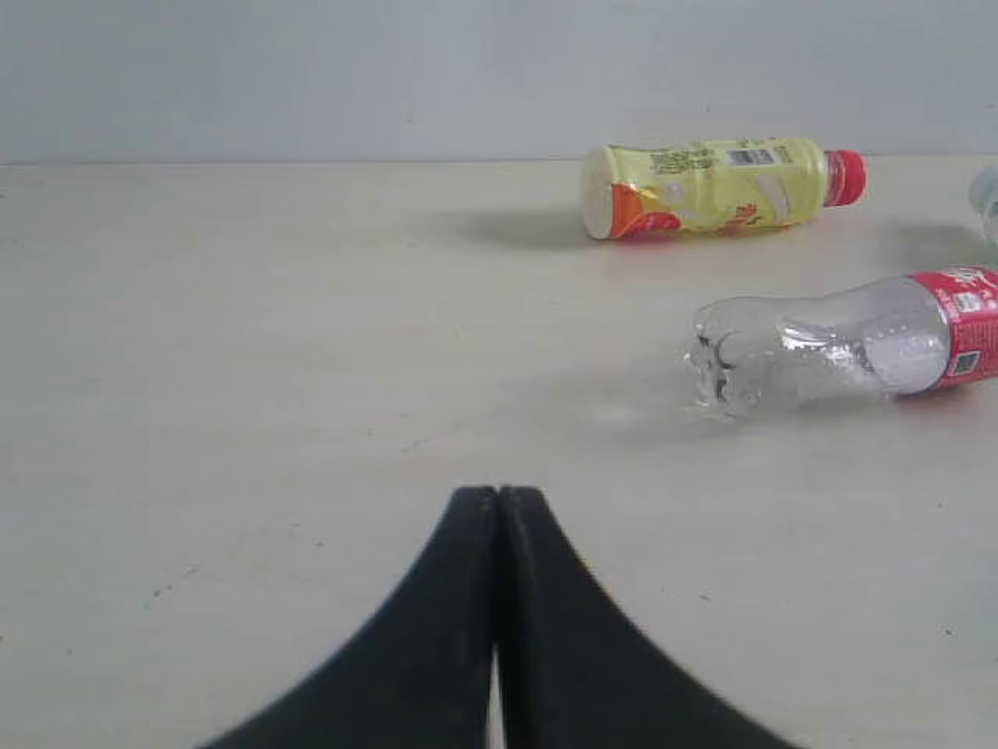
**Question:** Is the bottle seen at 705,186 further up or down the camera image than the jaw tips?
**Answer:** up

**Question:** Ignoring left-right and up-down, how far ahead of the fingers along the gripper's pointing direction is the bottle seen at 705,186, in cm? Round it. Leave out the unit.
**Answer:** 42

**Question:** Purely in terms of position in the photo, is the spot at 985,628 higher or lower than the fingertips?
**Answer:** lower

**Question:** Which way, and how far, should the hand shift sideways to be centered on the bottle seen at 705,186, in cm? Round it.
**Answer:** right by 14

